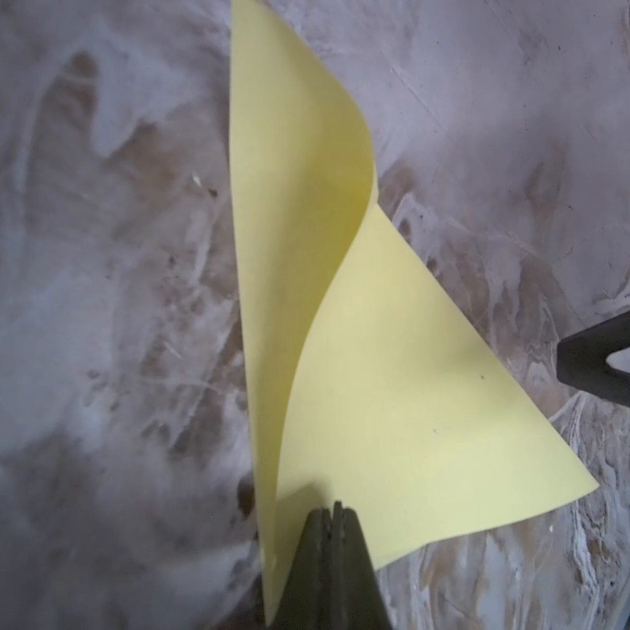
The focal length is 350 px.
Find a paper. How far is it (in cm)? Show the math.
Position in the image: (380, 381)
Edge pixels: (231, 44), (428, 542)
Span in pixels = √((428 - 231)² + (542 - 44)²) = 536 px
Actual span ≈ 14.8 cm
Distance = focal length · actual span / span in pixels = 350 · 14.8 / 536 = 9.7 cm
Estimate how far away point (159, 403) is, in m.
0.08
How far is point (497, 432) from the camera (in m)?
0.13
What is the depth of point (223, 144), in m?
0.09
